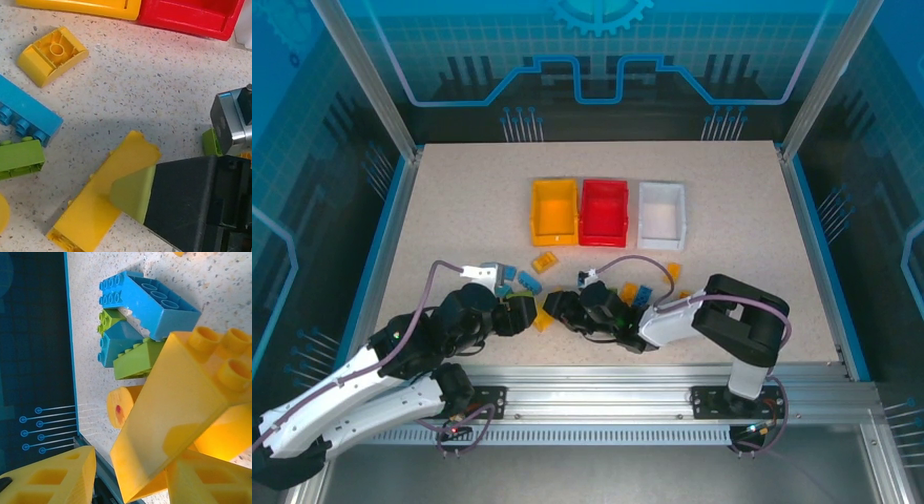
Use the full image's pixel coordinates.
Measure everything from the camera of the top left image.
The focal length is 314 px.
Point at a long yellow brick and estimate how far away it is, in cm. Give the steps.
Pixel: (97, 205)
Opposite edges: (65, 250), (145, 140)
Size in pixels = sqrt((145 - 65)^2 + (250 - 140)^2) = 136 px
Actual size ≈ 11.2 cm
Distance = focal length * actual size / size in pixels = 314 * 11.2 / 136 = 25.9 cm
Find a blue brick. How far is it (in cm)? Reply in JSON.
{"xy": [21, 109], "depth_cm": 24.7}
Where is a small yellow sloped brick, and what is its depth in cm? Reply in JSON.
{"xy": [53, 54], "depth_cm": 28.1}
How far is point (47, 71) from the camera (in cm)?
27.9
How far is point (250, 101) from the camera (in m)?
0.208
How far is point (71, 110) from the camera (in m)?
0.298
